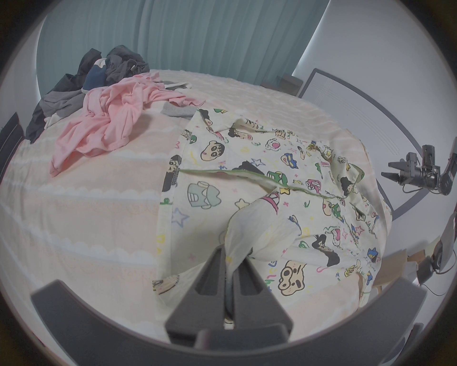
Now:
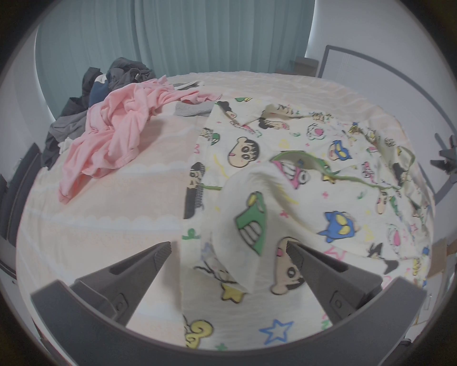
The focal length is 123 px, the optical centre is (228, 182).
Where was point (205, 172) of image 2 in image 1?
[181, 162]
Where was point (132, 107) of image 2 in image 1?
[128, 101]
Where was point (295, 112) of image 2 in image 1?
[259, 127]
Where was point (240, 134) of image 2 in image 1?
[213, 138]
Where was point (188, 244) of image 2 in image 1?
[163, 207]
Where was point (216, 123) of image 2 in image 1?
[195, 127]
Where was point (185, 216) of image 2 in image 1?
[163, 190]
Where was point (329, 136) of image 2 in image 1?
[283, 149]
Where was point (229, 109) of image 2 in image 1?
[207, 117]
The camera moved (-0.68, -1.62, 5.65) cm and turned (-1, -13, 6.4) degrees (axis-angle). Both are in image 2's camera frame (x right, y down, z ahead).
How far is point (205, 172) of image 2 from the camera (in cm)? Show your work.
Same point in image 1: (181, 162)
Lens distortion: small
With the camera's turn undone = (181, 162) rotated by (1, 13, -6.4) degrees = (209, 165)
Shift in y = 165 - 172 = -7 px, too small to triangulate
Depth ~ 13.7 cm
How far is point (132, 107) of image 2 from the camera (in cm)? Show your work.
Same point in image 1: (128, 101)
Lens distortion: too large to triangulate
Depth ~ 15.5 cm
